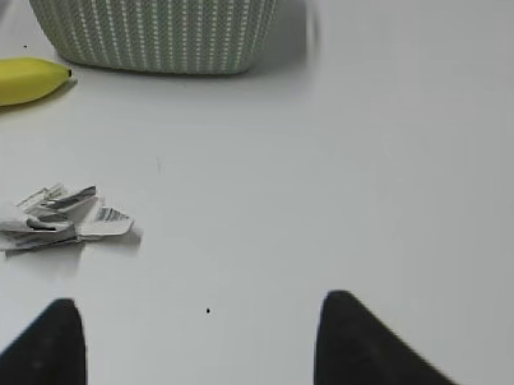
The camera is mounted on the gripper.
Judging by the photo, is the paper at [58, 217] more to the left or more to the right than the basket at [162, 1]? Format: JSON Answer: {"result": "left"}
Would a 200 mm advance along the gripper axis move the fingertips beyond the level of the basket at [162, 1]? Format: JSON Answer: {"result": false}
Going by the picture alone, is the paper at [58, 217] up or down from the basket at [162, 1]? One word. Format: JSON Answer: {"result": "down"}
